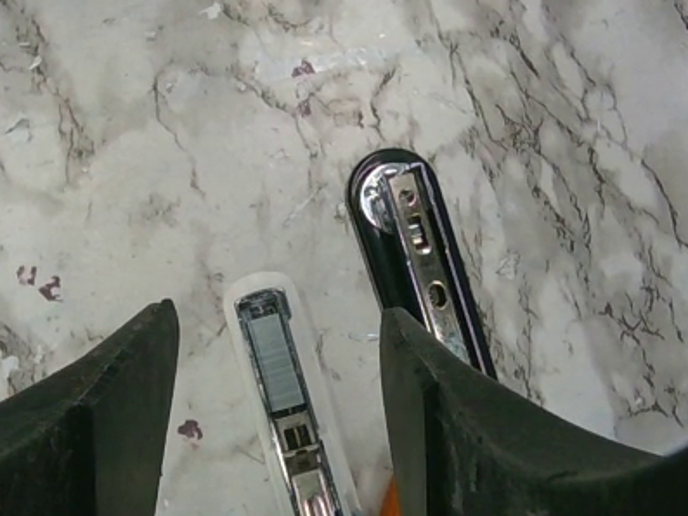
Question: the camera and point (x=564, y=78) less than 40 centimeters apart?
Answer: Yep

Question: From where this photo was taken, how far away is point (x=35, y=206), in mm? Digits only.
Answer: 268

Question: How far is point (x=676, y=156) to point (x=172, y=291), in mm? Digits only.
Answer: 212

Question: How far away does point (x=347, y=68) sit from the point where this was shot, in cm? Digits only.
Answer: 28.0

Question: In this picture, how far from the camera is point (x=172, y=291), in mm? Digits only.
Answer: 268

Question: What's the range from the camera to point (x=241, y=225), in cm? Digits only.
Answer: 27.2

